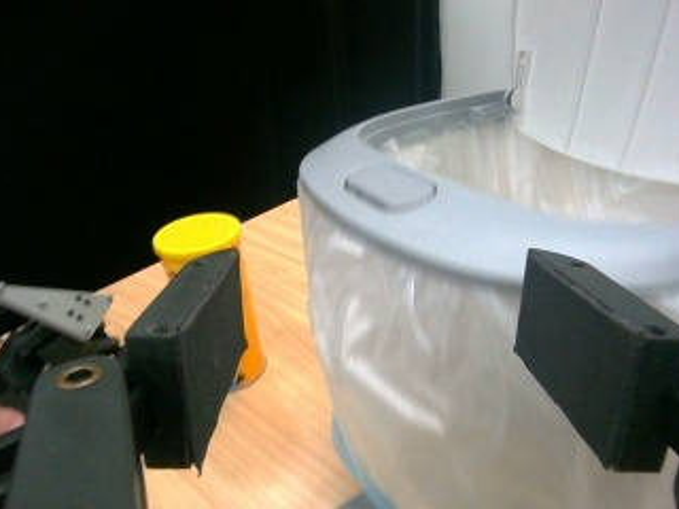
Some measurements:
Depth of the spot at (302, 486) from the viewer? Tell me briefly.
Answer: From the lens, the spot at (302, 486) is about 33.8 cm away.
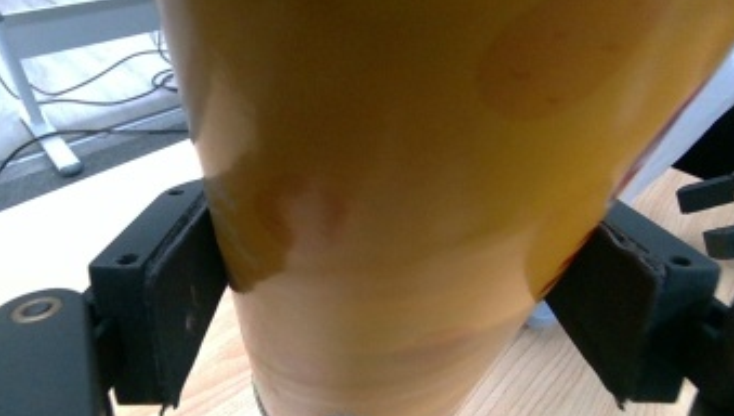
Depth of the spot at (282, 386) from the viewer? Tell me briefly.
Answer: From the lens, the spot at (282, 386) is about 9.9 cm away.
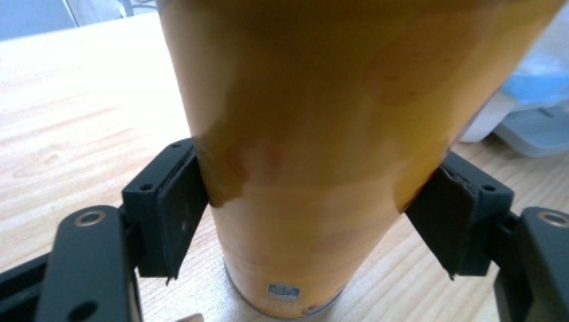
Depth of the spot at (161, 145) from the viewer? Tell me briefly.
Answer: From the lens, the spot at (161, 145) is about 23.0 cm away.
